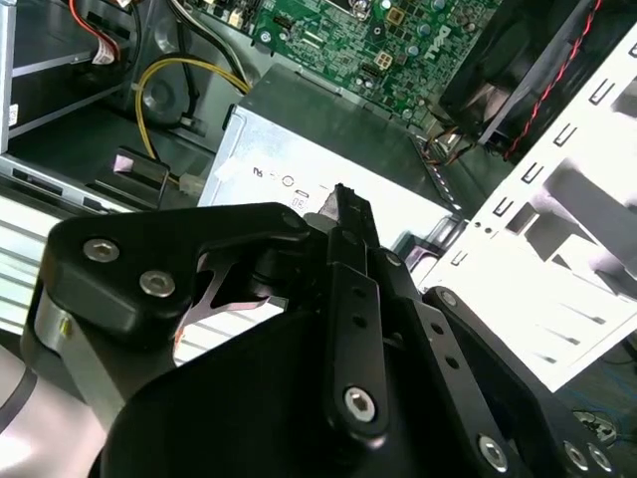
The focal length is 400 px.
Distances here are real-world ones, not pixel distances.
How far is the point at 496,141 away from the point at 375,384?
17.6cm

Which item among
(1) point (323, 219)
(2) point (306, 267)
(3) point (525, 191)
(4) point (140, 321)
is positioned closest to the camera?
(4) point (140, 321)

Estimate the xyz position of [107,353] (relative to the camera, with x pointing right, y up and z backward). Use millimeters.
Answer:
(-37, -21, -70)

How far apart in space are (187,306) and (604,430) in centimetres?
252.8

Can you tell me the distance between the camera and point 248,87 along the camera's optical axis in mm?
315

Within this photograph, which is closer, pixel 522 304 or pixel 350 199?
pixel 350 199

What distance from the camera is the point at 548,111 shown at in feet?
0.613

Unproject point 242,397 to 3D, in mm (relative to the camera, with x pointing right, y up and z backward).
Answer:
(-12, -26, -64)

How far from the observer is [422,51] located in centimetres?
30.9

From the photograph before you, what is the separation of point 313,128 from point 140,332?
17.8cm

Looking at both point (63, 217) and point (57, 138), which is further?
point (57, 138)

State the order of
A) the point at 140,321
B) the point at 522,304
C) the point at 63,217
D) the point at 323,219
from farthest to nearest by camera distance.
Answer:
1. the point at 522,304
2. the point at 63,217
3. the point at 323,219
4. the point at 140,321

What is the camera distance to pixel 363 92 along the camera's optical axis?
1.074 ft

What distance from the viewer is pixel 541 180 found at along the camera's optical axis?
19.7 cm

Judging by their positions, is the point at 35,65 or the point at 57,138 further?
the point at 57,138

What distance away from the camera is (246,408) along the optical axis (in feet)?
0.206

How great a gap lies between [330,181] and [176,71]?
205mm

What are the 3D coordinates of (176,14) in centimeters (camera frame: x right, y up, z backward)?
(-10.8, 17.0, -29.9)

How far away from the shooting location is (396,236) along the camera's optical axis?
0.234 m

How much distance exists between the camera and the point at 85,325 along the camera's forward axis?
72 mm

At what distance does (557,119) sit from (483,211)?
0.180 ft

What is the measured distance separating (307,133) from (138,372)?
0.167 m

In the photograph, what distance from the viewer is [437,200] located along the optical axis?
0.754ft
